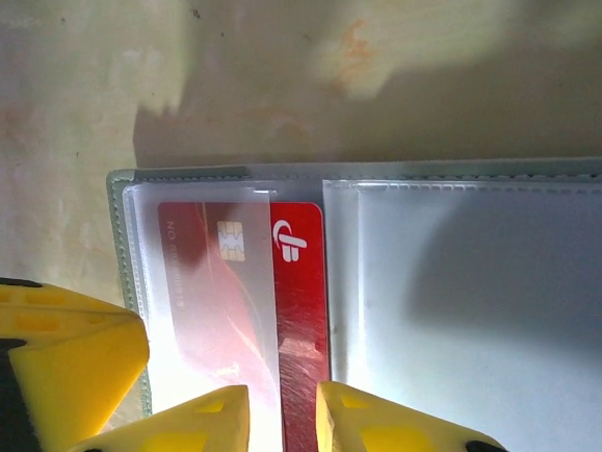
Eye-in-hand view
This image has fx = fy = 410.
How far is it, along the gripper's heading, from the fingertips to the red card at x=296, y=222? 2.3 cm
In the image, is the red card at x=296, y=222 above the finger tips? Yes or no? yes
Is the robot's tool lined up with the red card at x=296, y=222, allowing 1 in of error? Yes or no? no
